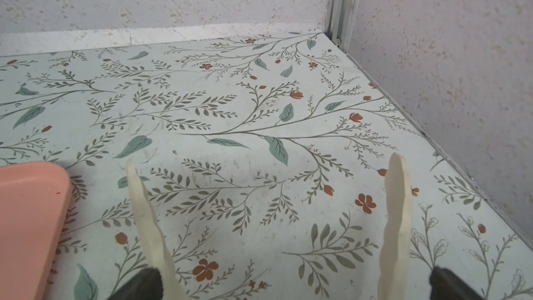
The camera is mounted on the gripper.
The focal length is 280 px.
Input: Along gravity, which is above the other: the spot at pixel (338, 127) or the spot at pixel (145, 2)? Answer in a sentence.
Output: It's the spot at pixel (145, 2).
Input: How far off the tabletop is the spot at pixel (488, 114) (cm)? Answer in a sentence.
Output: It's 2.4 cm up.
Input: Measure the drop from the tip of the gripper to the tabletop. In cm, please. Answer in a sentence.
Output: The drop is 8.8 cm.
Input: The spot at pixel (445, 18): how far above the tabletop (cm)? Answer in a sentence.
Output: Its height is 8.2 cm.
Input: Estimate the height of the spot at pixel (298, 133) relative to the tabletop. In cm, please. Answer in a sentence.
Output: Its height is 0.0 cm.
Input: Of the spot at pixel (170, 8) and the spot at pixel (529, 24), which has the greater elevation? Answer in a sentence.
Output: The spot at pixel (529, 24) is higher.
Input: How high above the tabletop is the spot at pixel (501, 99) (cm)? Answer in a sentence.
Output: It's 4.3 cm up.
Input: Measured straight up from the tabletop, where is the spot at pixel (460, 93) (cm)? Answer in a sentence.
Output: It's 2.4 cm up.
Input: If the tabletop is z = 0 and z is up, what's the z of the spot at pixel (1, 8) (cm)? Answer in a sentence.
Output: Its height is 3.6 cm.
